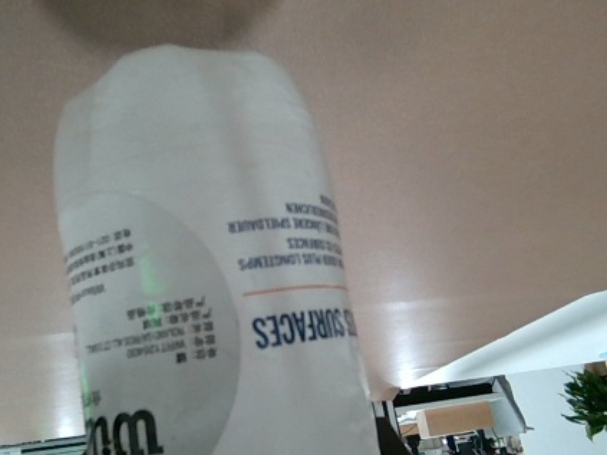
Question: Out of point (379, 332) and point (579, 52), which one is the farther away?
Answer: point (379, 332)

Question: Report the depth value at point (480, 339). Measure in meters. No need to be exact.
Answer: 0.77 m

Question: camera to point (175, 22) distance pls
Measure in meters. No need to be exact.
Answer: 0.17 m

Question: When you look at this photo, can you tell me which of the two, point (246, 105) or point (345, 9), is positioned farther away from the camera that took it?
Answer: point (345, 9)

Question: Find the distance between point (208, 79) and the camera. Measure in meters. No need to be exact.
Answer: 0.13 m

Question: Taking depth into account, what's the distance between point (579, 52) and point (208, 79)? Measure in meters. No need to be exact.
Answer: 0.16 m

